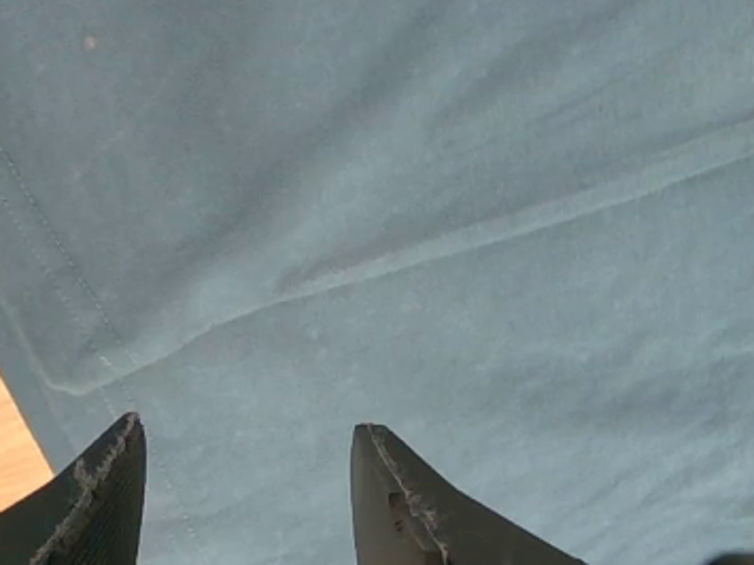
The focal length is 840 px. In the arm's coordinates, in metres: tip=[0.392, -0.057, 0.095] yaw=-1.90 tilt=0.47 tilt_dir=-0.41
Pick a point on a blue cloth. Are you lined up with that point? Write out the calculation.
Blue cloth: pixel (508, 139)
Spot straight below the gripper: (242, 280)
Offset right in the picture ≈ 0.067 m
Offset up in the picture ≈ 0.038 m
Picture right, in the arm's axes = (cos(yaw), sin(yaw)) = (cos(-1.90), sin(-1.90)) = (-0.323, -0.946)
Picture up, in the arm's axes = (-sin(yaw), cos(yaw)) = (0.946, -0.323)
Move = offset right × picture right + offset up × picture up = 0.067 × (-0.323, -0.946) + 0.038 × (0.946, -0.323) = (0.014, -0.076) m
Goal = tip + move = (0.392, -0.057) + (0.014, -0.076) = (0.406, -0.133) m
Distance to move = √(0.014² + (-0.076)²) = 0.077 m
Lined up (within 0.02 m)? 0.077 ≥ 0.02, so no
